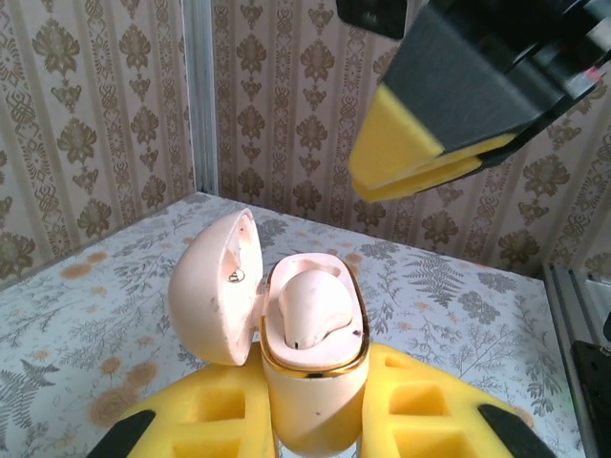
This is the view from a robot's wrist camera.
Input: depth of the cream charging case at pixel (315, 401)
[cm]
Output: Depth: 6.6 cm.
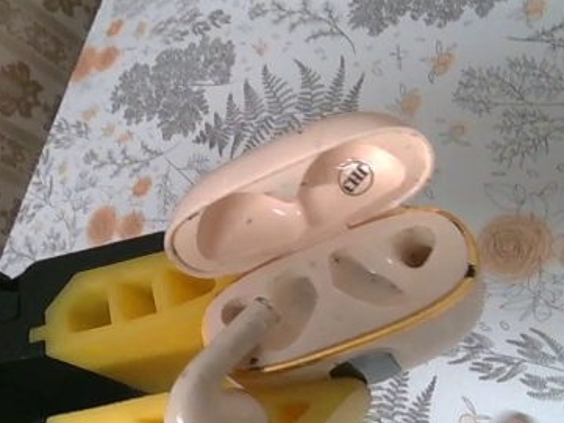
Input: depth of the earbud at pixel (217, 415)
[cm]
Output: Depth: 10.2 cm.
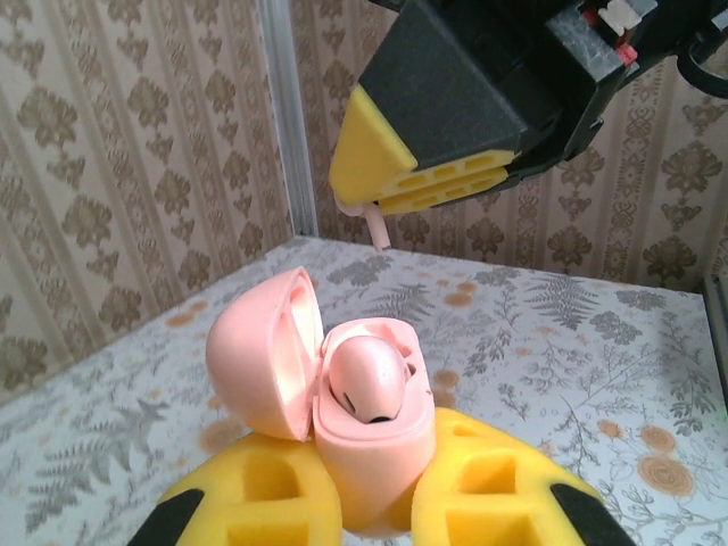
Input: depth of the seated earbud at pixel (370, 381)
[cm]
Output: Depth: 6.7 cm.
